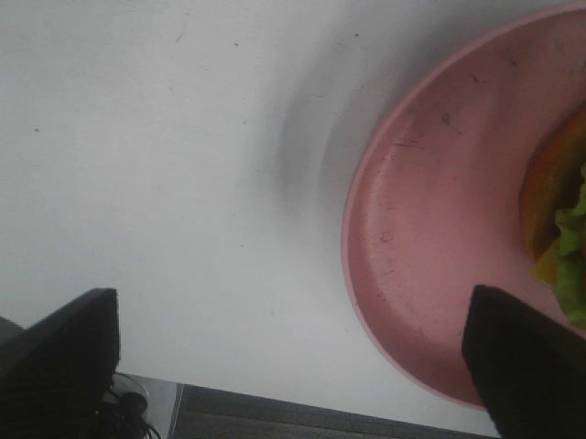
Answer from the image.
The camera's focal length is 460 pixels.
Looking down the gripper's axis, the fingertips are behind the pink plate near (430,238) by 4.7 inches.
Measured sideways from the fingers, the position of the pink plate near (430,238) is 3.0 inches right.
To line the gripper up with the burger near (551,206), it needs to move 4.6 inches right.
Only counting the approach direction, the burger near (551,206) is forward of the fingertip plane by 3.4 inches.
